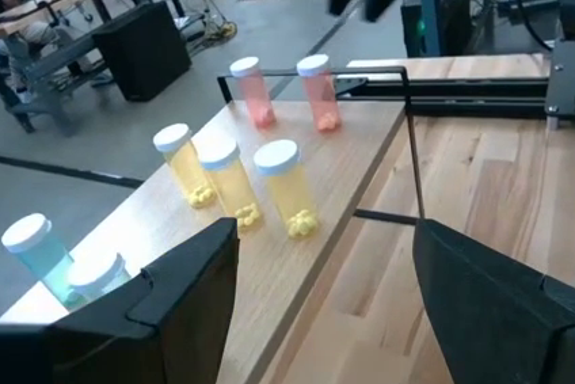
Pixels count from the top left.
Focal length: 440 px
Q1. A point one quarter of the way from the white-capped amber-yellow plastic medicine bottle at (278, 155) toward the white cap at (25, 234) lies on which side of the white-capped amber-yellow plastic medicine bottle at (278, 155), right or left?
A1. left

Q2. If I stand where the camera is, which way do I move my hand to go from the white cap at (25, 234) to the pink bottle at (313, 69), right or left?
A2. right

